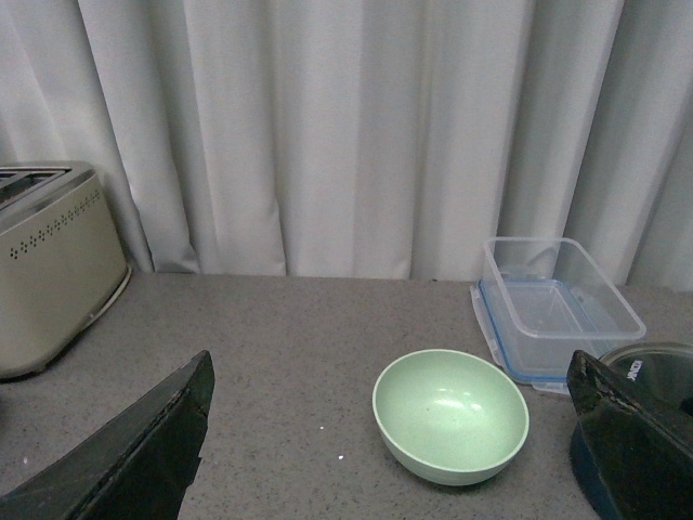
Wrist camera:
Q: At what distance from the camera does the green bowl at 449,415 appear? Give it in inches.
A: It's about 16.9 in away.
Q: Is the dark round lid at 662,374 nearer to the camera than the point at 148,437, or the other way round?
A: The point at 148,437 is closer to the camera.
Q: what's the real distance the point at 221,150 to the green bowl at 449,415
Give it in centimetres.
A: Estimated: 43.1 cm.
